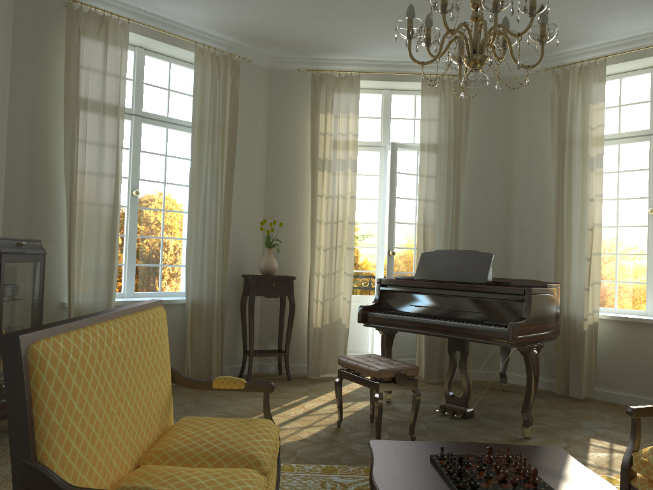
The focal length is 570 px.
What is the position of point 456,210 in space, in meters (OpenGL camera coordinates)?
(1.45, 0.39, -6.28)

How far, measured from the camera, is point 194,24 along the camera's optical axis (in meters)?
5.62

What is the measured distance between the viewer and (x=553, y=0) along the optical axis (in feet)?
15.9

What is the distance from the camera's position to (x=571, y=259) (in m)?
5.84

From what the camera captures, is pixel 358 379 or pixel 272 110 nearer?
pixel 358 379

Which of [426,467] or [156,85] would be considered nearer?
[426,467]

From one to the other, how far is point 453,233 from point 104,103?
3782mm

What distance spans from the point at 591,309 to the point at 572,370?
0.65m

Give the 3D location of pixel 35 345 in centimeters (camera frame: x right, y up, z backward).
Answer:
(-78, -27, -151)

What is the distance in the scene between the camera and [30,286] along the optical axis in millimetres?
4016

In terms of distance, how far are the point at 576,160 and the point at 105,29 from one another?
4708 millimetres

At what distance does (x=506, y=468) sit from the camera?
85.8 inches

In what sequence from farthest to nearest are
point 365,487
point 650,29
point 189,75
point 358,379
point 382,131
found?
1. point 382,131
2. point 189,75
3. point 650,29
4. point 358,379
5. point 365,487

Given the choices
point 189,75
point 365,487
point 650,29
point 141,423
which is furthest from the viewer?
point 189,75

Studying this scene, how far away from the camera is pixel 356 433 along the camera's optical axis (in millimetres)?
4304

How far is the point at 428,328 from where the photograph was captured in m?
4.61

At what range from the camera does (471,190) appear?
651 cm

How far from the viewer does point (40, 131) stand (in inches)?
189

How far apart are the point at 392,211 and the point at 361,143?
955 millimetres

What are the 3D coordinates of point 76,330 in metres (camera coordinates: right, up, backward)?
(-0.78, -0.27, -1.78)

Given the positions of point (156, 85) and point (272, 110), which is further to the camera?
point (272, 110)

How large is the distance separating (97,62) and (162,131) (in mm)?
1084

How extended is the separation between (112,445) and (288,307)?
4586mm
